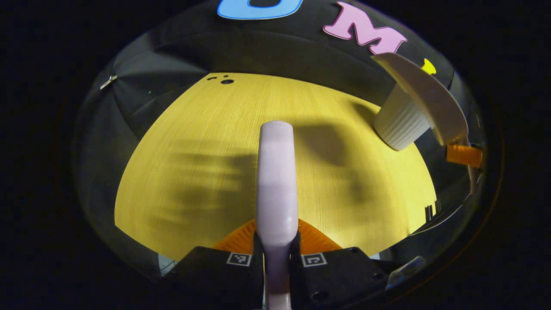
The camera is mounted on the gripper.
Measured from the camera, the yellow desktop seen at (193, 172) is 23.0 cm away.
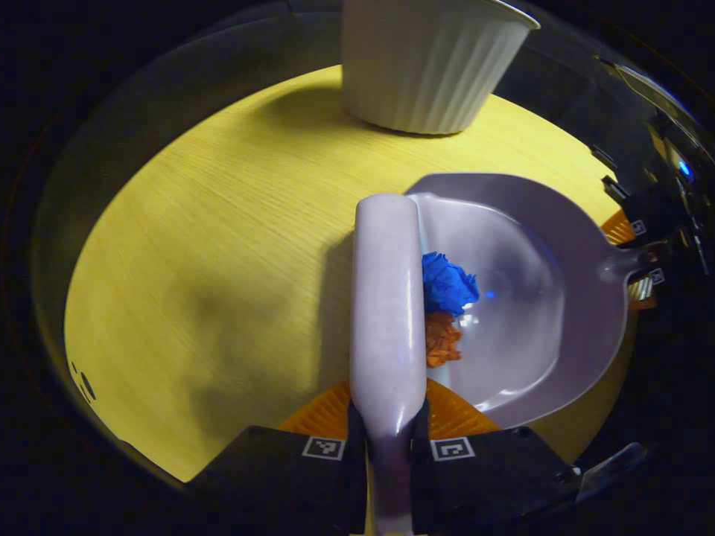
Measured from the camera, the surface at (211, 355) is 17.6 cm away.
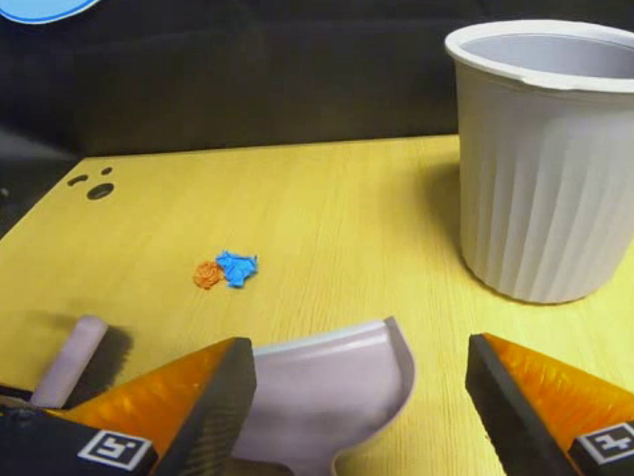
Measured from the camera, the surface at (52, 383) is 28.5 cm away.
